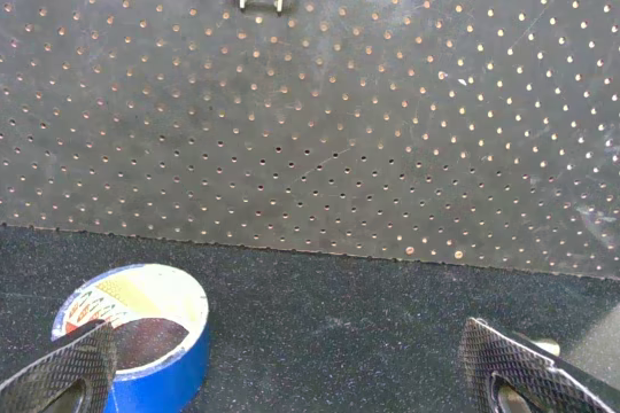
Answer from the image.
Does the right half of the photo contain more or less of the pegboard at pixel (425, 131) than the left half?
more

To keep clear of the tape roll at pixel (147, 297), should the operator jog the gripper to the left or right, as seen in the camera image?
right

